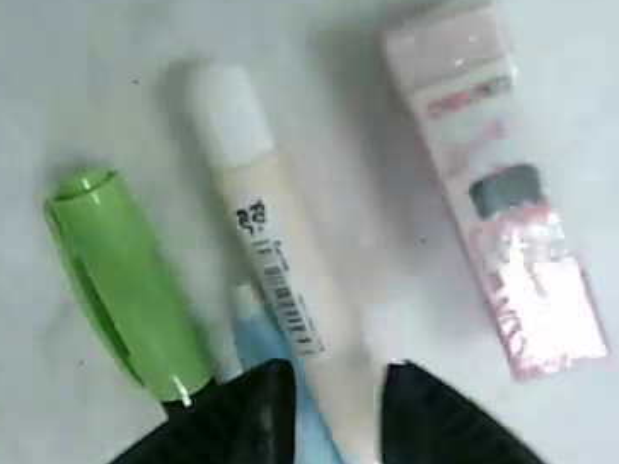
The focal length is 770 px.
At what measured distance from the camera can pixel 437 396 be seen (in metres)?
0.118

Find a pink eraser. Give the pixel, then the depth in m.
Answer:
(502,190), 0.122 m

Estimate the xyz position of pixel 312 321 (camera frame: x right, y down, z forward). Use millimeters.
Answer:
(1, 16, 139)

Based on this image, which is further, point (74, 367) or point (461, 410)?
point (74, 367)

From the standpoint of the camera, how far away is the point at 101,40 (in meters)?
0.130

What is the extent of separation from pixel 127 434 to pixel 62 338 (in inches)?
0.95

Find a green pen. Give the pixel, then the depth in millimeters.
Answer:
[123, 284], 140 millimeters

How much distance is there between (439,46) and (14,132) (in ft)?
0.241

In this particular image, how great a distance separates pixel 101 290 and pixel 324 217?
0.042 metres

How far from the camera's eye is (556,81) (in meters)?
0.126

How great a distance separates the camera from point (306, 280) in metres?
0.137

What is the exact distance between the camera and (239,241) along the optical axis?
0.140 m

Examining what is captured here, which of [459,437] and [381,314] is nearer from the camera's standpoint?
[459,437]

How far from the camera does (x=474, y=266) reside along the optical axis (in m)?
0.128

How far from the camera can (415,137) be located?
0.131 metres

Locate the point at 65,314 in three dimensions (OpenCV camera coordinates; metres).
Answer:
(-0.047, 0.016, 0.149)

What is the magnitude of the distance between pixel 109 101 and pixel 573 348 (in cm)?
9.0

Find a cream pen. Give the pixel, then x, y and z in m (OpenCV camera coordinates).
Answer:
(260,248), at (-0.009, 0.003, 0.135)

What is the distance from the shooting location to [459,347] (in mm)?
144
